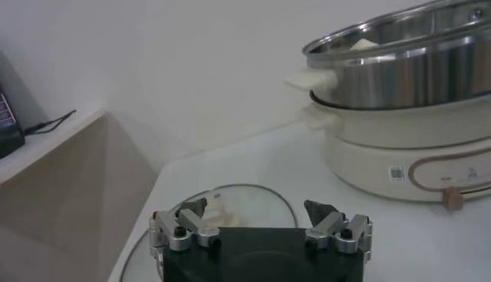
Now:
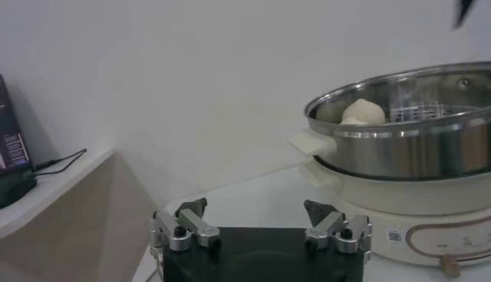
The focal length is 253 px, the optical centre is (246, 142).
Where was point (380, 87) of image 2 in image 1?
[386, 27]
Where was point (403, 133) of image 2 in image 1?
[408, 53]
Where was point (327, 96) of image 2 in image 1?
[328, 38]
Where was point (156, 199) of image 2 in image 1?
[152, 162]
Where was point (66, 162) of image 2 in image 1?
[55, 123]
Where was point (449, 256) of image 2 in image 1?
[453, 189]
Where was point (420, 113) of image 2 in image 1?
hidden
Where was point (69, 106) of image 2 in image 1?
[53, 65]
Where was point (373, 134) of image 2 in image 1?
[376, 58]
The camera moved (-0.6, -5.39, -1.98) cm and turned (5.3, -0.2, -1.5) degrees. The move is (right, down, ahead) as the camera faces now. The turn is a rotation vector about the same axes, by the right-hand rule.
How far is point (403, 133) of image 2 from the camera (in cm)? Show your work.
Match in image 1: (408, 53)
Lens distortion: small
With the camera's turn undone = (408, 53) rotated by (-5.3, 0.2, 1.5) degrees = (407, 82)
Shift in y = 82 - 133 = -51 px
Pixels from centre = 82 - 142 = -60 px
Depth = (focal length · move down - pixels from centre · move ahead) / shift = (253 · (-5.39) - (-60) · (-1.98)) / (-51) = (-1363.67 - 118.8) / (-51) = -1482.47 / (-51) = 29.1 cm
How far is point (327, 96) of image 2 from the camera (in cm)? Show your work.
Match in image 1: (328, 38)
Lens distortion: small
With the camera's turn undone = (328, 38) rotated by (-5.3, 0.2, 1.5) degrees = (329, 66)
Shift in y = 66 - 96 = -30 px
Pixels from centre = 66 - 142 = -76 px
Depth = (focal length · move down - pixels from centre · move ahead) / shift = (253 · (-5.39) - (-76) · (-1.98)) / (-30) = (-1363.67 - 150.48) / (-30) = -1514.15 / (-30) = 50.5 cm
